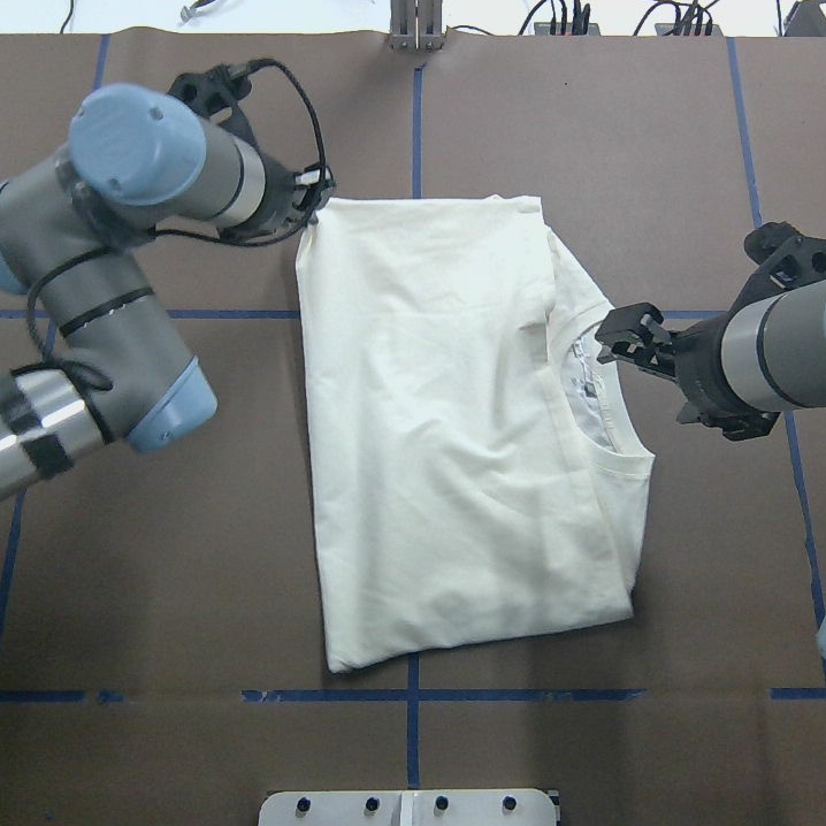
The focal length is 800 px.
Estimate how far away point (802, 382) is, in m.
0.46
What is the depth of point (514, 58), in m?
1.03
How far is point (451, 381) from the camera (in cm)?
86.4
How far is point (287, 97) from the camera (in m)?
1.01
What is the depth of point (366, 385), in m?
0.85
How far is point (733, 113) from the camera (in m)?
1.00
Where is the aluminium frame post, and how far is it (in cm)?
(415, 23), 98.7 cm
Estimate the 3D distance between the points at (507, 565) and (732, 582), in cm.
22.2
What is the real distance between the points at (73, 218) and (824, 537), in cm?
74.2
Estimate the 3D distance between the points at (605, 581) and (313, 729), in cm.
31.2
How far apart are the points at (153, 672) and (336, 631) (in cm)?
17.8
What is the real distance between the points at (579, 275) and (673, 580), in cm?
34.9
